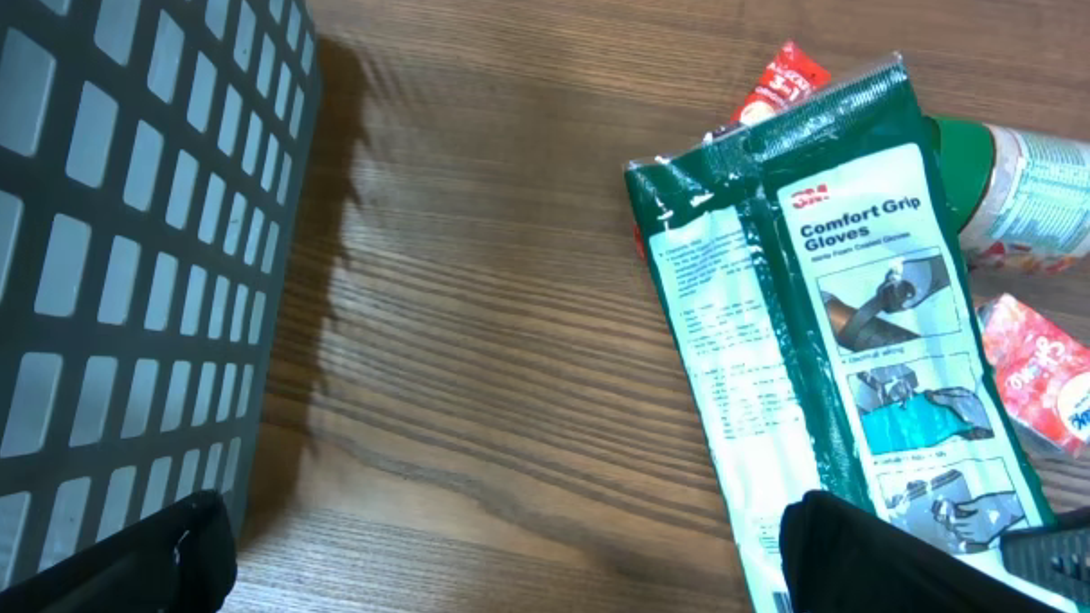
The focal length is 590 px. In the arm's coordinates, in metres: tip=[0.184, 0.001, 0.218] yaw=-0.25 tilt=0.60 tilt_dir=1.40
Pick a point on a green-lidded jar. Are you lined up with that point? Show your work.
Green-lidded jar: pixel (1015, 173)
Going straight down, the gripper lands at: (535, 434)
Offset right in the picture ~ 0.219 m
Offset up in the picture ~ 0.124 m
Picture right, in the arm's axes = (cos(yaw), sin(yaw)) = (cos(-0.25), sin(-0.25)) = (0.969, -0.247)
Picture up, in the arm's axes = (-sin(yaw), cos(yaw)) = (0.247, 0.969)
Move = offset right * picture right + offset up * picture up = 0.219 * (0.969, -0.247) + 0.124 * (0.247, 0.969) = (0.243, 0.066) m
Target = tip + move = (0.184, 0.001) + (0.243, 0.066) = (0.427, 0.067) m
Distance to move = sqrt(0.243**2 + 0.066**2) = 0.252 m
Lined up (within 0.02 m)? 0.252 >= 0.02, so no
